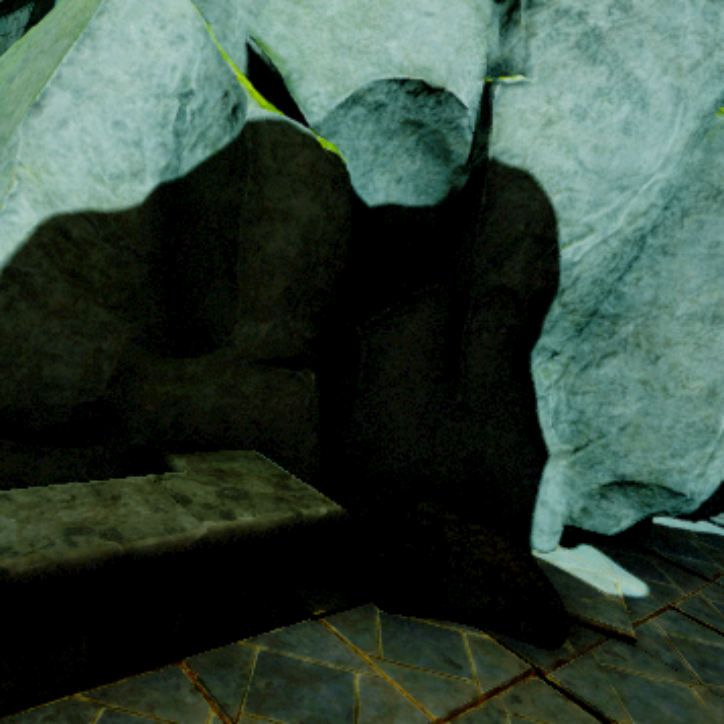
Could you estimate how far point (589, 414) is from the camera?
18.4 ft

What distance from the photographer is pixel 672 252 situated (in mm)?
5259

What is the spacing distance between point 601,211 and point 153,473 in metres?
3.75

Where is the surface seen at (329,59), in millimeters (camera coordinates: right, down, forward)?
(-247, -2262, 4572)

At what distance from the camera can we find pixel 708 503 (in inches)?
220

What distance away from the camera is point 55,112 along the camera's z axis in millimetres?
3783

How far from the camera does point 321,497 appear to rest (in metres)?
4.02

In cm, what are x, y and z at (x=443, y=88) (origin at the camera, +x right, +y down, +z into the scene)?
(60, -208, 472)

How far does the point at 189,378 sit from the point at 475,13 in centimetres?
349

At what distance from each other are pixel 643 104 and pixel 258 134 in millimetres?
2876

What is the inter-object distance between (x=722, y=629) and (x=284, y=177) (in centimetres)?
459

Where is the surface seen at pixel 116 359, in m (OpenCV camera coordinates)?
(-1.62, -0.03, 4.16)

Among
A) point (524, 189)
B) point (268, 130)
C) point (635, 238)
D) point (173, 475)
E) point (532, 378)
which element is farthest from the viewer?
point (532, 378)

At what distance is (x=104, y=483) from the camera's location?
351cm

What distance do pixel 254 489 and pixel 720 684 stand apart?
3.19 m

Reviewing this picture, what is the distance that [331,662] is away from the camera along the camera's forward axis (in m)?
3.76

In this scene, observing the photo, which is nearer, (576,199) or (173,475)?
(173,475)

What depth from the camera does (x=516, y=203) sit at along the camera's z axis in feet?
15.7

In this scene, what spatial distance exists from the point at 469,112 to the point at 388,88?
25.2 inches

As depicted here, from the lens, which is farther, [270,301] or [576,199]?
[576,199]

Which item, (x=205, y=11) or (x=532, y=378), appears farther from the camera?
(x=532, y=378)

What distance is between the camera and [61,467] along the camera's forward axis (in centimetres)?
396

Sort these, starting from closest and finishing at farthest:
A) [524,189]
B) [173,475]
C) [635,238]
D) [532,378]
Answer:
[173,475] → [524,189] → [635,238] → [532,378]
